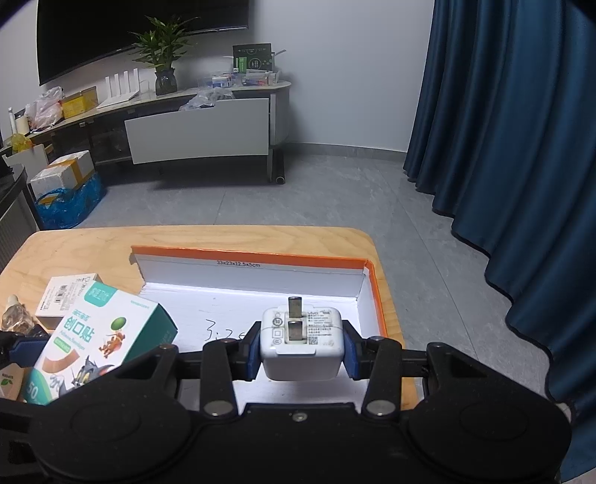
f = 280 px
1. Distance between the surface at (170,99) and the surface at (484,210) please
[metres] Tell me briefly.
Straight-line distance, the surface at (170,99) to the surface at (484,210): 1.324m.
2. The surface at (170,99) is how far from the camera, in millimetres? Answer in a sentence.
From the viewpoint of this photo, the surface at (170,99) is 918mm away.
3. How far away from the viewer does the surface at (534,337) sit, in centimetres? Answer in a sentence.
The surface at (534,337) appears at a camera distance of 62.1cm.
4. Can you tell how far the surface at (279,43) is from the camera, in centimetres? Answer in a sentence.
From where the picture was taken, the surface at (279,43) is about 105.9cm away.
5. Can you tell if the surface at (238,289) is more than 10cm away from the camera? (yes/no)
yes
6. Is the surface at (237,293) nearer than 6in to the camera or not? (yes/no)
no
